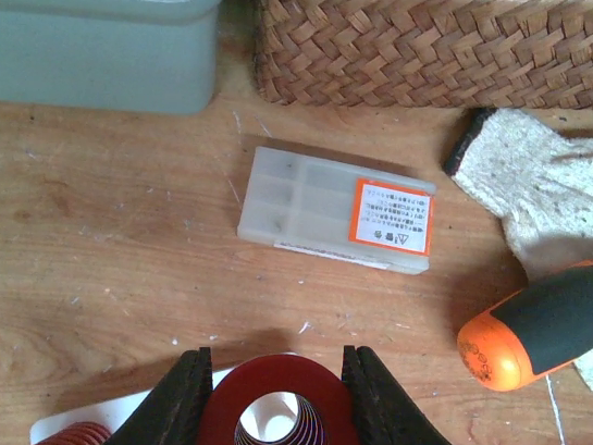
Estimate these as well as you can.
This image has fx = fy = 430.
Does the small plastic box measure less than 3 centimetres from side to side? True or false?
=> False
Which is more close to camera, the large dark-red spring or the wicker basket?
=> large dark-red spring
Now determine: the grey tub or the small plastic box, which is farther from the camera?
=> small plastic box
